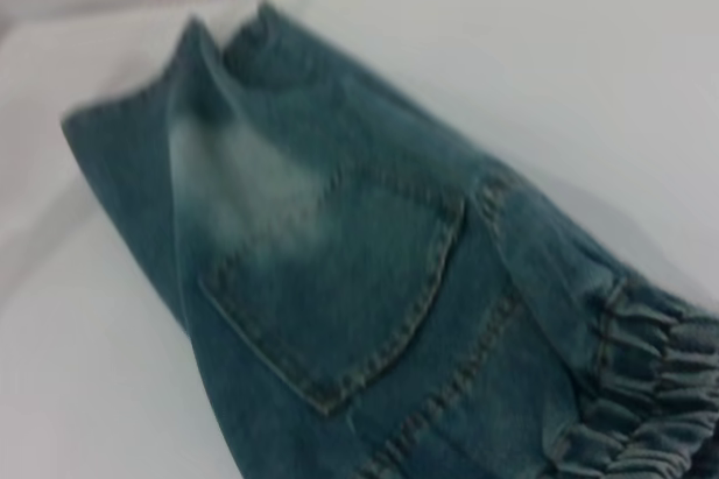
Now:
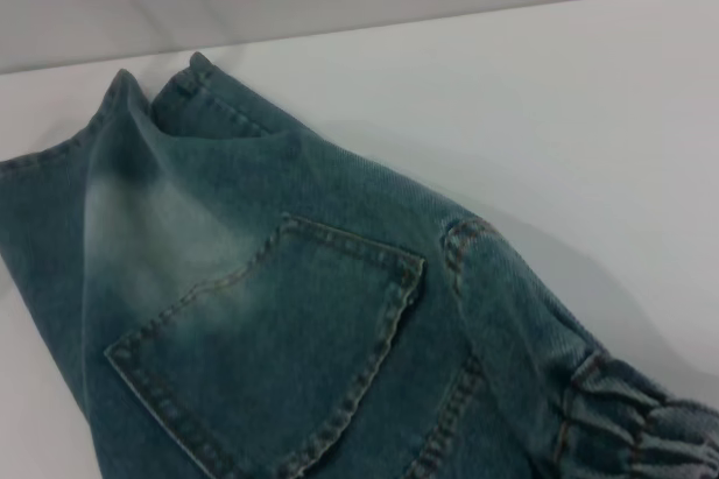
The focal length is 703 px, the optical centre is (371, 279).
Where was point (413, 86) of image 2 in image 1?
[466, 43]
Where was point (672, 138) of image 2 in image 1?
[697, 89]
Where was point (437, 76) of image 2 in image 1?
[488, 33]
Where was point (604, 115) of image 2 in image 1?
[637, 69]
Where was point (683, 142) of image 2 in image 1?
[706, 93]
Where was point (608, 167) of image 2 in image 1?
[639, 115]
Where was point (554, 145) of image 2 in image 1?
[591, 95]
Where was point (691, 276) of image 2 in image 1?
[705, 209]
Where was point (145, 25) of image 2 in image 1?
out of view
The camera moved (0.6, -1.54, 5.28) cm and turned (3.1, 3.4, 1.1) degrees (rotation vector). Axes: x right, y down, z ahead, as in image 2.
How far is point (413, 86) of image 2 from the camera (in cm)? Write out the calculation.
Same point in image 1: (466, 43)
Lens distortion: small
Without the rotation = (466, 43) rotated by (-3.1, -3.4, -1.1) degrees = (419, 85)
Shift in x = 419 - 413 = 6 px, too small to triangulate
Depth ≈ 38.6 cm
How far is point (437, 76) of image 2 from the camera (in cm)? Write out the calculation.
Same point in image 1: (488, 33)
Lens distortion: small
Without the rotation = (488, 33) rotated by (-3.1, -3.4, -1.1) degrees = (440, 75)
Shift in x = 440 - 437 = 3 px, too small to triangulate
Depth ≈ 38.1 cm
